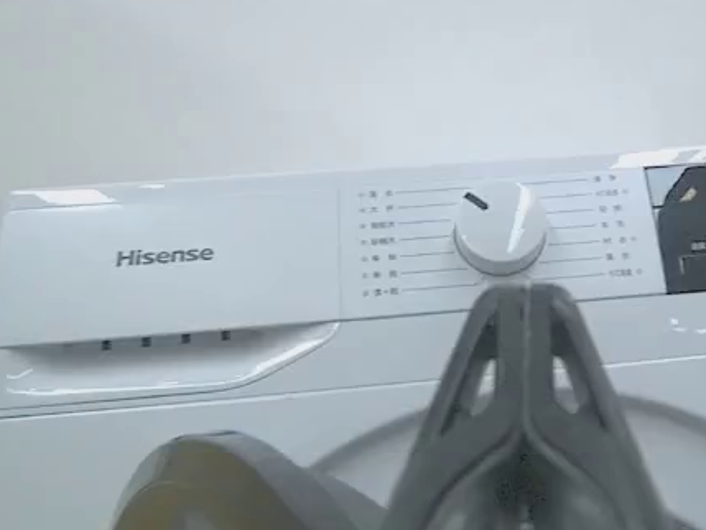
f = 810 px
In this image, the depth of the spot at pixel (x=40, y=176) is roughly 108 centimetres.
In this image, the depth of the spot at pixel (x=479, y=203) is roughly 49 centimetres.
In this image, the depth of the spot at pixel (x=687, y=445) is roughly 45 centimetres.
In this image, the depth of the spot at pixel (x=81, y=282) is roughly 53 centimetres.
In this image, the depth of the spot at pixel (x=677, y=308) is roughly 46 centimetres.
